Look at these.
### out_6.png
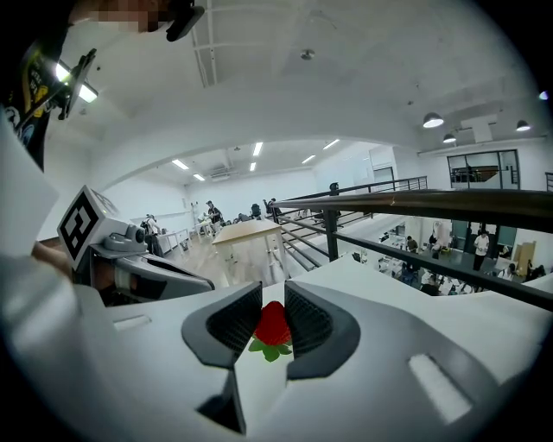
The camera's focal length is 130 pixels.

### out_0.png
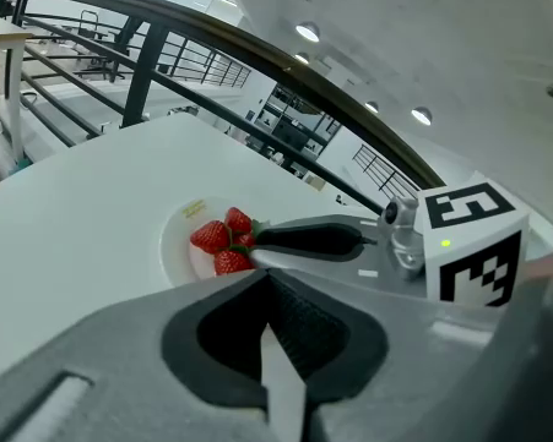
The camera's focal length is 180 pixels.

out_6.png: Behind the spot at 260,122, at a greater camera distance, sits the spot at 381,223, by 97 cm.
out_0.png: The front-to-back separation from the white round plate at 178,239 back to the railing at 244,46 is 18 cm.
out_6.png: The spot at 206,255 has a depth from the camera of 333 cm.
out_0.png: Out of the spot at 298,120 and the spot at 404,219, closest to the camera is the spot at 404,219.
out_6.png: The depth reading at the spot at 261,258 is 257 cm.
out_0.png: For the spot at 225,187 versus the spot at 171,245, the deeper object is the spot at 225,187.
